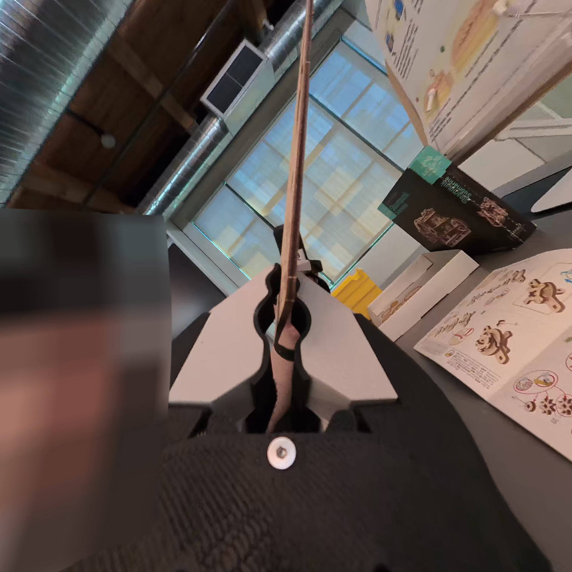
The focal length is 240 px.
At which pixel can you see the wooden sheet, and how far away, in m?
(297, 173), 0.080 m

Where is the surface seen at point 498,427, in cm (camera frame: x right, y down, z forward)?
(13.9, 9.3, 15.7)

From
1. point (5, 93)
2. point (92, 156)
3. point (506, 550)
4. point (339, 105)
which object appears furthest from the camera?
point (339, 105)

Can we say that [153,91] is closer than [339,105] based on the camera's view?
Yes

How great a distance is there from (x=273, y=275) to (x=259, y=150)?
3.631m

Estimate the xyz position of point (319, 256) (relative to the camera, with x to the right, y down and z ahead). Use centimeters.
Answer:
(43.5, -38.8, 314.3)

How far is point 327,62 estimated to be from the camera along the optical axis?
3044 mm

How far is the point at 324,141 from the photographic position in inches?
121.70

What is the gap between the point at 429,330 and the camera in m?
0.324

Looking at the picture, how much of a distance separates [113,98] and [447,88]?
9.755 ft

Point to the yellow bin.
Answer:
(356, 291)

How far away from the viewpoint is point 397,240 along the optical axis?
2.866 meters

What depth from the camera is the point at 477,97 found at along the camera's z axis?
10.77 inches

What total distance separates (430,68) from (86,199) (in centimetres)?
301.4

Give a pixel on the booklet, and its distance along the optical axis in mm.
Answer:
(507, 349), 185 mm

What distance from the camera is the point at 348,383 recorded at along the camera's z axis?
0.224 ft

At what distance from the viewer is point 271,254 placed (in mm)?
3255

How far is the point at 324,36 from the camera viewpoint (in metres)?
2.918

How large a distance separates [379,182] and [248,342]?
338.6 centimetres

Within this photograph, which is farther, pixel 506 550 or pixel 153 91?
pixel 153 91
